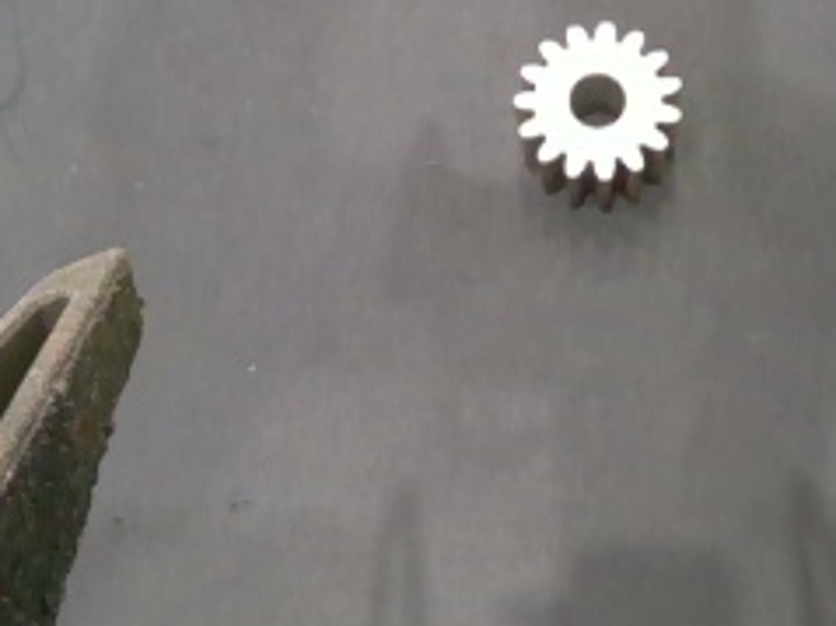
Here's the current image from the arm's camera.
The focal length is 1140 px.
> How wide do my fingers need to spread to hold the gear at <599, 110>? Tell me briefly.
Something like 4.0 centimetres.
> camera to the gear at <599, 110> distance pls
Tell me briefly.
Depth: 30.4 centimetres.
